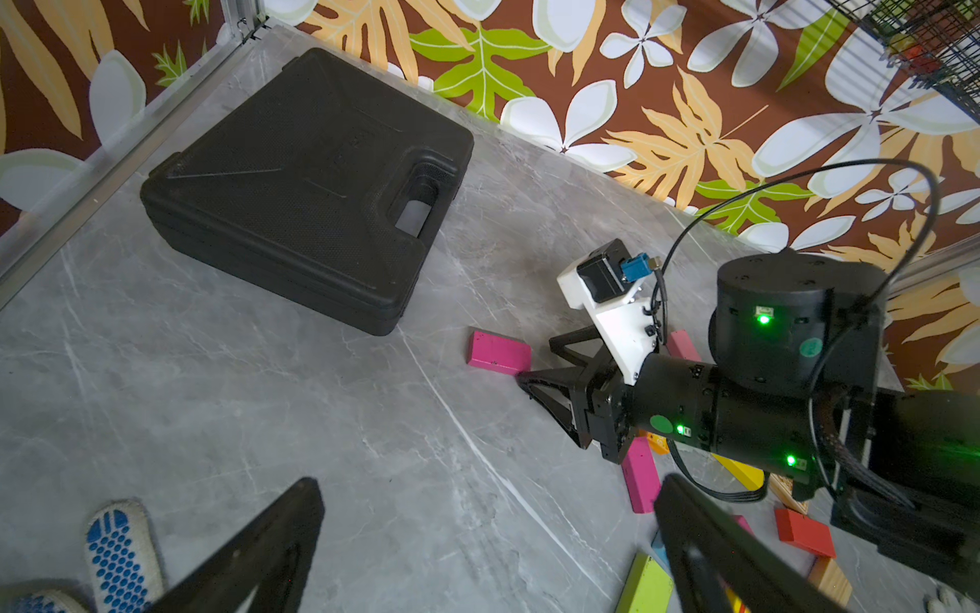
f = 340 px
gripper tip distance to the wooden block seen at x=648, y=588 - 11.0 inches
vertical error from the gripper axis to the black case seen at x=280, y=201, wrist view - 1.4 inches up
the black case seen at x=280, y=201 sideways distance from gripper - 6.1 inches left
L/R offset from the jaws to the magenta block seen at x=498, y=354 - 0.4 inches right
jaw tips to the black case seen at x=280, y=201 forward along the gripper's pointing direction - 7.8 inches
fingers to the magenta block seen at x=498, y=354 forward along the gripper's pointing direction - 8.1 inches
